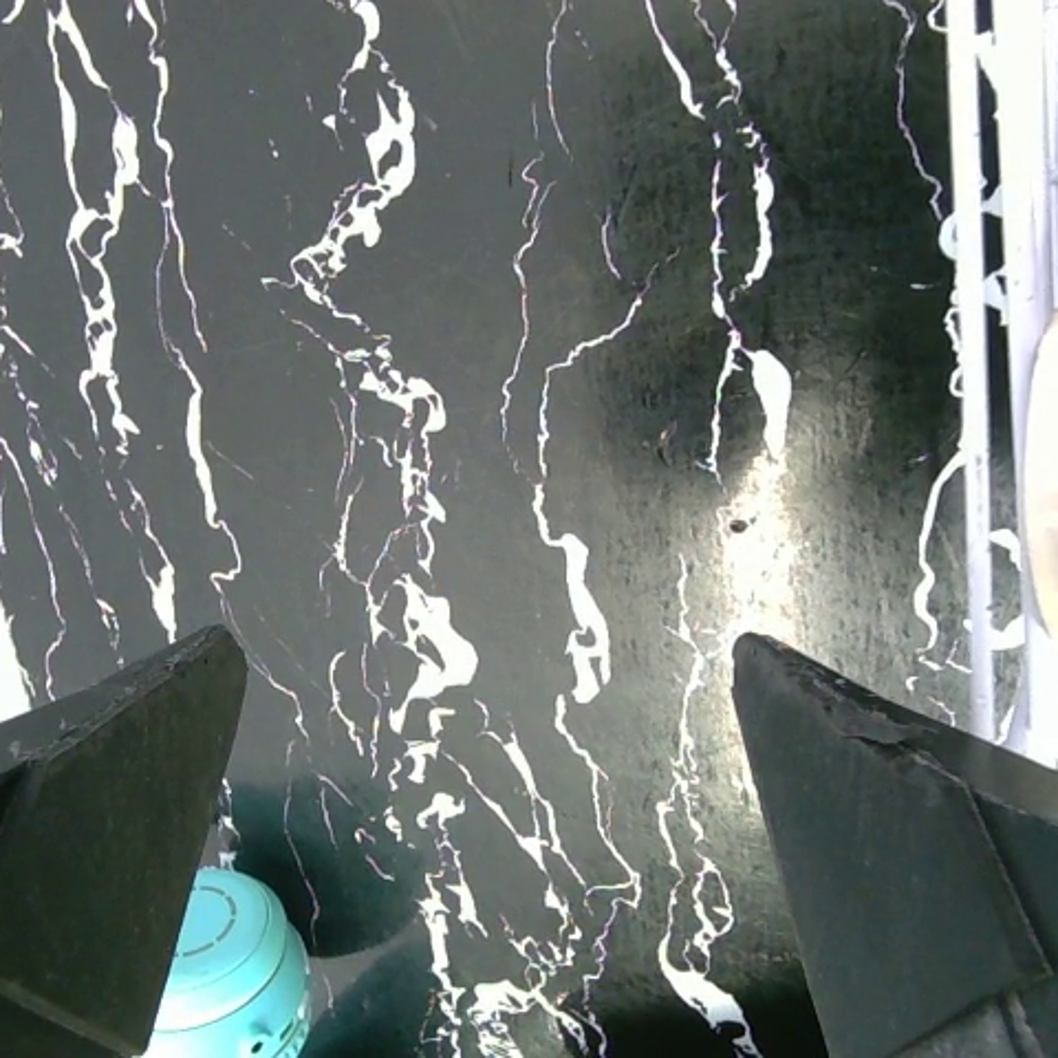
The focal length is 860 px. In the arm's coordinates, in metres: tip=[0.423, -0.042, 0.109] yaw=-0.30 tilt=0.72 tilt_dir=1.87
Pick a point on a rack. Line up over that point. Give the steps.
Rack: pixel (1021, 56)
Spot straight below the gripper: (654, 515)
Offset right in the image ≈ 0.071 m
Offset up in the image ≈ 0.106 m
Image right, in the arm's axes = (cos(yaw), sin(yaw)) = (cos(-0.30), sin(-0.30)) = (0.955, -0.296)
Image up, in the arm's axes = (-sin(yaw), cos(yaw)) = (0.296, 0.955)
Move = offset right × image right + offset up × image up = 0.071 × (0.955, -0.296) + 0.106 × (0.296, 0.955) = (0.099, 0.080) m
New position = tip + move = (0.423, -0.042) + (0.099, 0.080) = (0.522, 0.038) m
Distance to move = √(0.099² + 0.080²) = 0.127 m
Lined up already (within 0.02 m)? 0.127 ≥ 0.02, so no
